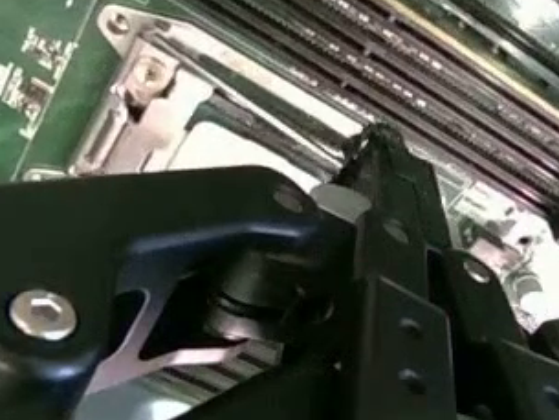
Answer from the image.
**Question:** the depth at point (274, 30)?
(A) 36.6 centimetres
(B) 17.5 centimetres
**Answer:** (B) 17.5 centimetres

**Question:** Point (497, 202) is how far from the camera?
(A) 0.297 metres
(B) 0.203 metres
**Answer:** (B) 0.203 metres

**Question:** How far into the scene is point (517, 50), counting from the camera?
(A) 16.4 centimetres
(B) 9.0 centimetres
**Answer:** (A) 16.4 centimetres

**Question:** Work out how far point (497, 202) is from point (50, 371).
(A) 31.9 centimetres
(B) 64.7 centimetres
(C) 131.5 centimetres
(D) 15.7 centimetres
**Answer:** (D) 15.7 centimetres

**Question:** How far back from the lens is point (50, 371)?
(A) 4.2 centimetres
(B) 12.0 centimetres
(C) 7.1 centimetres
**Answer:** (C) 7.1 centimetres

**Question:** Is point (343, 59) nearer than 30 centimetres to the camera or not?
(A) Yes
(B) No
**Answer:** (A) Yes

